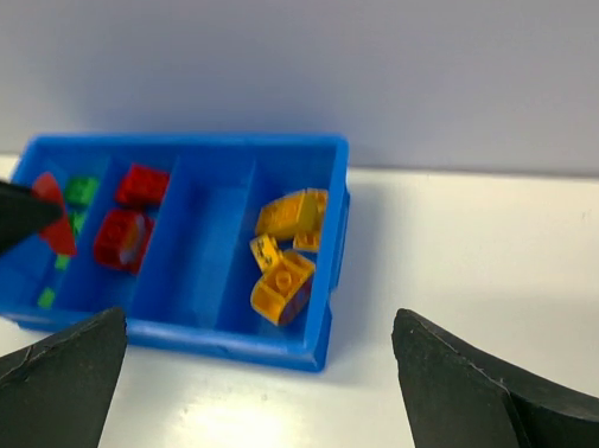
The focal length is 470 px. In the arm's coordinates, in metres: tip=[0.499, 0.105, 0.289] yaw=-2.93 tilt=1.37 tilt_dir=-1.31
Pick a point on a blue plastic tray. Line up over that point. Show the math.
Blue plastic tray: at (186, 299)
Going straight down, the gripper lands at: (347, 434)
Offset right in the picture ≈ -0.151 m
Offset up in the picture ≈ 0.131 m
Picture right, in the arm's axes = (cos(yaw), sin(yaw)) = (cos(-2.93), sin(-2.93)) = (-0.978, -0.210)
Picture up, in the arm's axes = (-sin(yaw), cos(yaw)) = (0.210, -0.978)
Move = offset right · picture right + offset up · picture up = -0.151 · (-0.978, -0.210) + 0.131 · (0.210, -0.978) = (0.175, -0.096) m
New position = tip + move = (0.499, 0.105) + (0.175, -0.096) = (0.674, 0.009) m
Length of the move = √(0.175² + (-0.096)²) = 0.200 m
Lined up to begin with (within 0.02 m)? 0.200 ≥ 0.02, so no
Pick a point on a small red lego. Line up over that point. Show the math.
Small red lego: at (120, 245)
Going straight down, the gripper lands at: (347, 434)
Offset right in the picture ≈ -0.208 m
Offset up in the picture ≈ 0.176 m
Picture right, in the arm's axes = (cos(yaw), sin(yaw)) = (cos(-2.93), sin(-2.93)) = (-0.978, -0.210)
Picture up, in the arm's axes = (-sin(yaw), cos(yaw)) = (0.210, -0.978)
Move = offset right · picture right + offset up · picture up = -0.208 · (-0.978, -0.210) + 0.176 · (0.210, -0.978) = (0.240, -0.128) m
New position = tip + move = (0.499, 0.105) + (0.240, -0.128) = (0.739, -0.023) m
Length of the move = √(0.240² + (-0.128)²) = 0.272 m
Lined up to begin with (within 0.02 m)? 0.272 ≥ 0.02, so no
